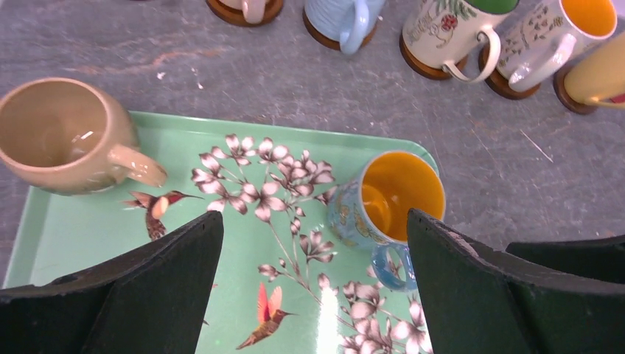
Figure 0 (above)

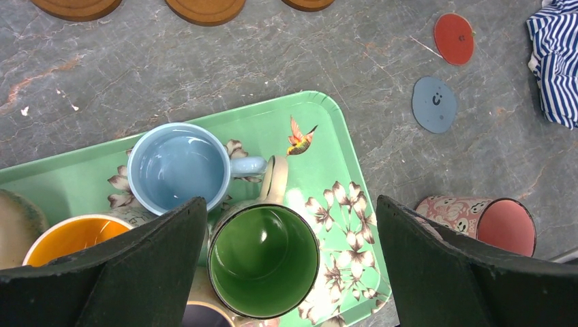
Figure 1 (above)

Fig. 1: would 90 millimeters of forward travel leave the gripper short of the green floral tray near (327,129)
yes

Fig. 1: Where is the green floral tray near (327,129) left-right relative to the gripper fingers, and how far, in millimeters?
50 to the right

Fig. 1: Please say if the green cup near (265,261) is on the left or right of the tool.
left

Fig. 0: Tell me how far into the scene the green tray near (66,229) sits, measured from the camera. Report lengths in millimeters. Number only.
316

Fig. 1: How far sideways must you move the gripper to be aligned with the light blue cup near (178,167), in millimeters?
134 to the left

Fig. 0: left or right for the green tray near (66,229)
left

